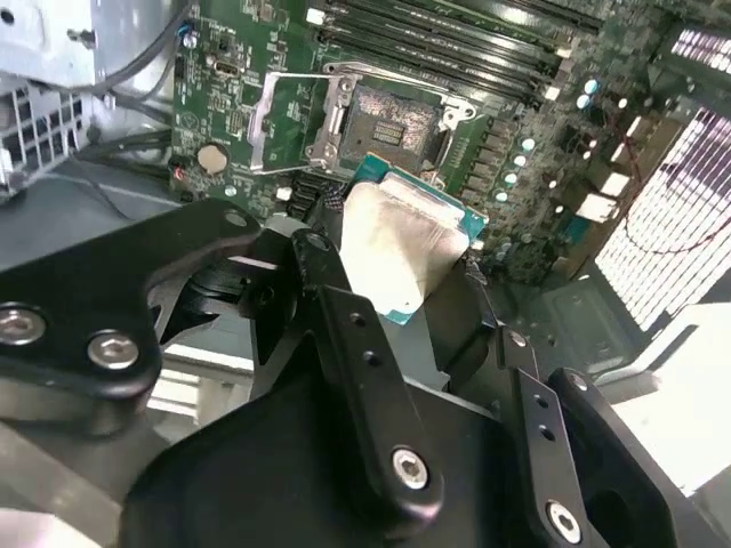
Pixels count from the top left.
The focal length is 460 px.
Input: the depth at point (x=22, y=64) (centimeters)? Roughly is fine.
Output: Around 21 centimeters
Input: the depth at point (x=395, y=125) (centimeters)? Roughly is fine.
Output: Around 30 centimeters
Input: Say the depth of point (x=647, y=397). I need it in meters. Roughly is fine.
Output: Around 0.24 meters
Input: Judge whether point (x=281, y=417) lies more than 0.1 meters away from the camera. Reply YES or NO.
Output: NO
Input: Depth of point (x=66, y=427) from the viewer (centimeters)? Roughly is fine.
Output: Around 6 centimeters
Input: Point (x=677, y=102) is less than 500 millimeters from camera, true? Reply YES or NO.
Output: YES
